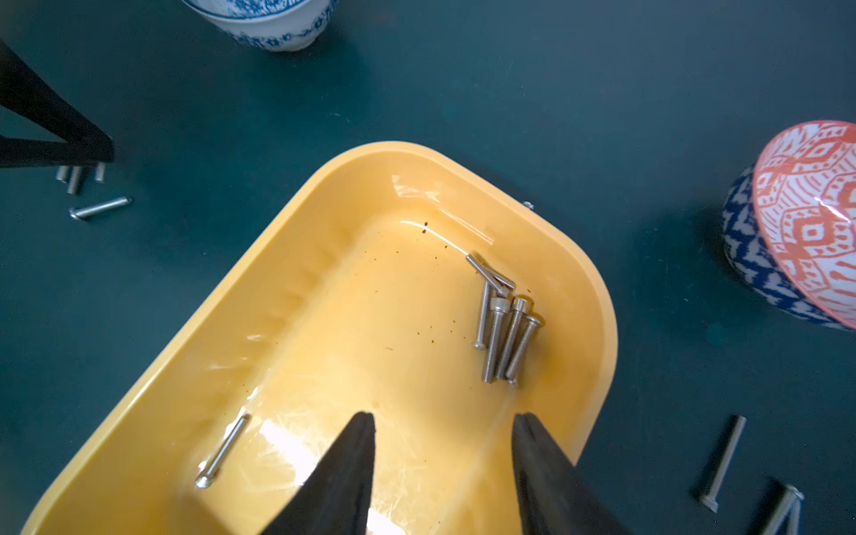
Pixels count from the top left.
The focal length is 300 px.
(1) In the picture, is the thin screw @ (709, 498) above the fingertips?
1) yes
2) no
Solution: 2)
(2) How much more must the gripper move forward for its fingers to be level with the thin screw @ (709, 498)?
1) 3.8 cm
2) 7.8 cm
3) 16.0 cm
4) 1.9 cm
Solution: 1)
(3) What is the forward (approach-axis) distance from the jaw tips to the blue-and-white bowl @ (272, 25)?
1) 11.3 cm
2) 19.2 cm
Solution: 2)
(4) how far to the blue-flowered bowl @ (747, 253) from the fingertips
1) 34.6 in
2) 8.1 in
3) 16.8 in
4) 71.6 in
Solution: 2)
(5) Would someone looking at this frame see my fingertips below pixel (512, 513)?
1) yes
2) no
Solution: 2)
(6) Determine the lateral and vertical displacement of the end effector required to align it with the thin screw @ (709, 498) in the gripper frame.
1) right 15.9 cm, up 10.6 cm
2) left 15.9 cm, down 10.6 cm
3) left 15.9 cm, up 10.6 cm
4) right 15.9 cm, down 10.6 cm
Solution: 4)
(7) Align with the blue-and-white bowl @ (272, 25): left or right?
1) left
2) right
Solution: 1)
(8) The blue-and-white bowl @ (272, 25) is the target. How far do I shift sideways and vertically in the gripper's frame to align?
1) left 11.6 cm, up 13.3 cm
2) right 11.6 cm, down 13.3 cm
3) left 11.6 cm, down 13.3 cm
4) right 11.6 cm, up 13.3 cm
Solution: 1)
